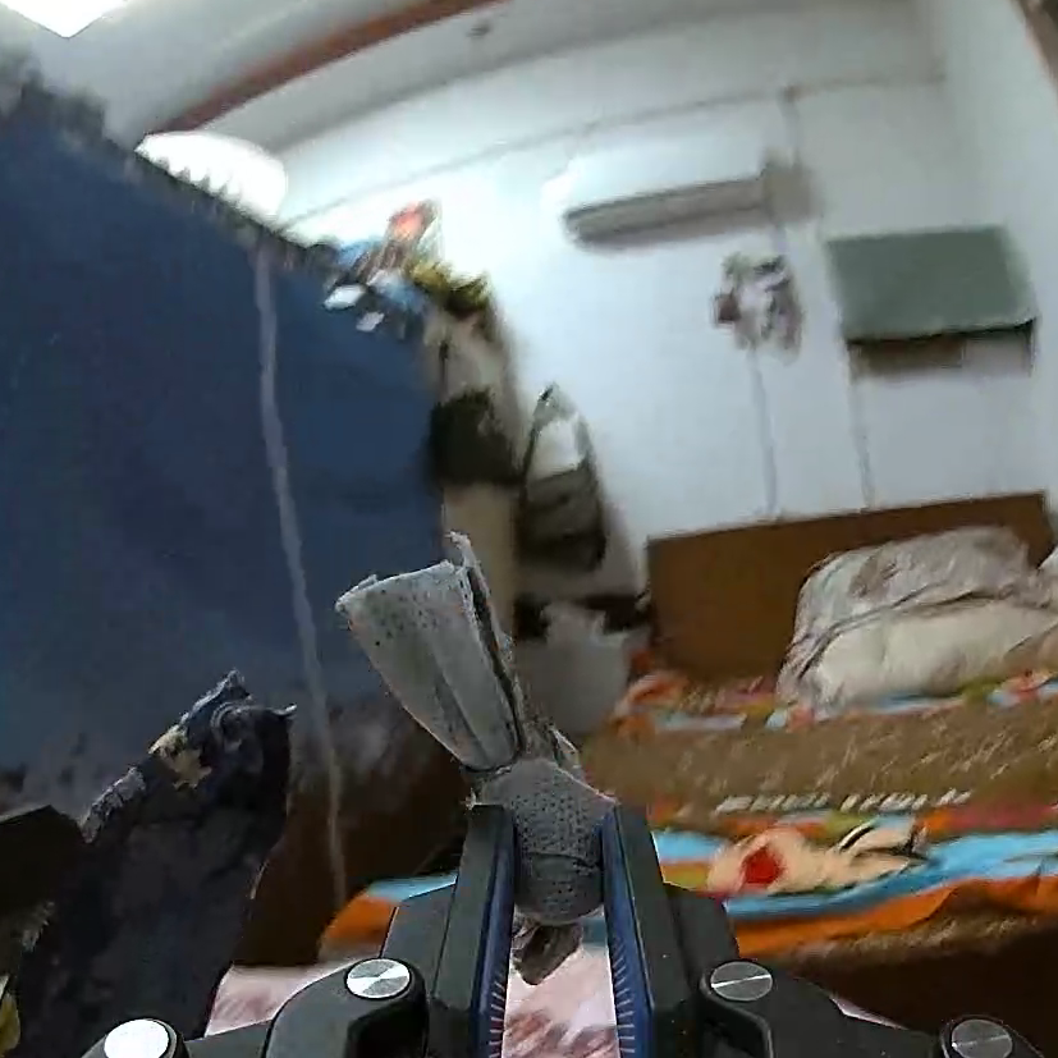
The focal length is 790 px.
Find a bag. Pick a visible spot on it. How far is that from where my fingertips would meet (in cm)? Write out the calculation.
Where the fingertips would meet: pixel (550, 841), depth ~ 12.9 cm
Bag: pixel (563, 530), depth ~ 271.8 cm
Forward = object depth - fingertip depth = 271.8 - 12.9 = 258.9 cm
Right of the fingertips ~ 6.7 cm
Down from the fingertips ~ -36.3 cm
Distance = sqrt(forward**2 + right**2 + down**2) = sqrt(258.9**2 + 6.7**2 + (-36.3)**2) = 261.5 cm
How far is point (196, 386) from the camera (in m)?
1.194
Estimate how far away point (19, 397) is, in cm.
84.8
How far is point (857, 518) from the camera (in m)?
2.426
